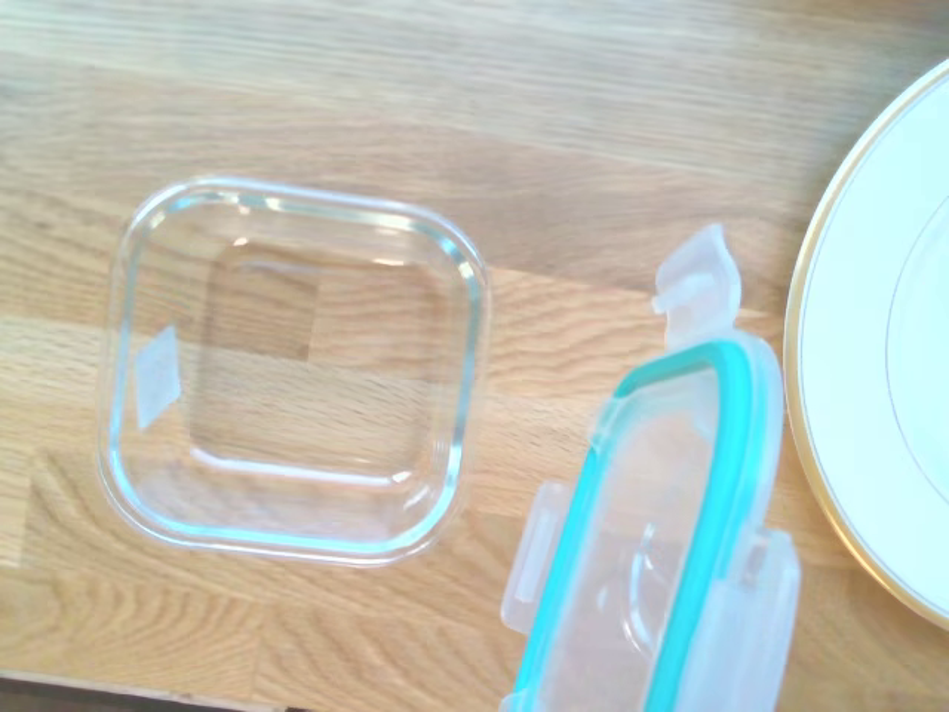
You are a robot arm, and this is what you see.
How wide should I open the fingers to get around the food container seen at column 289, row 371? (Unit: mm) 144
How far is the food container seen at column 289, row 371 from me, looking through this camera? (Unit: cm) 36.0
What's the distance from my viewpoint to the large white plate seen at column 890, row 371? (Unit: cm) 36.0
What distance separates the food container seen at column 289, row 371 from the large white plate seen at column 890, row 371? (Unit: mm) 242
